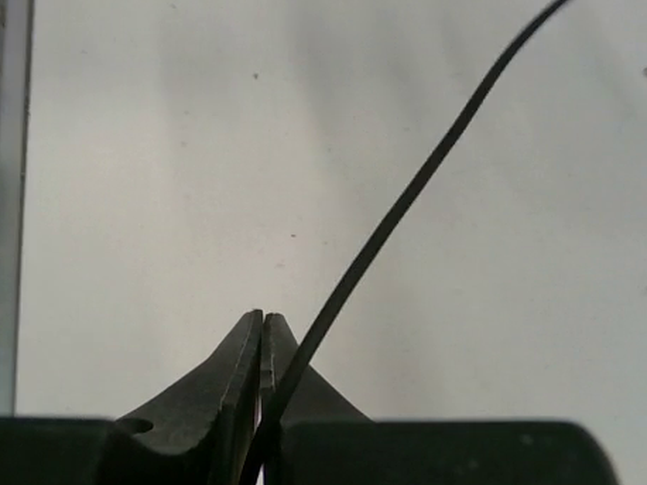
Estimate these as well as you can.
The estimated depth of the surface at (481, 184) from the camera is 52.5 centimetres.
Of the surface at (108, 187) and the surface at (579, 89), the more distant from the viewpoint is the surface at (579, 89).
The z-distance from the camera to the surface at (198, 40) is 54.7 centimetres.
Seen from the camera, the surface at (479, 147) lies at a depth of 54.4 centimetres.
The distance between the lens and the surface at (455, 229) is 49.9 centimetres.
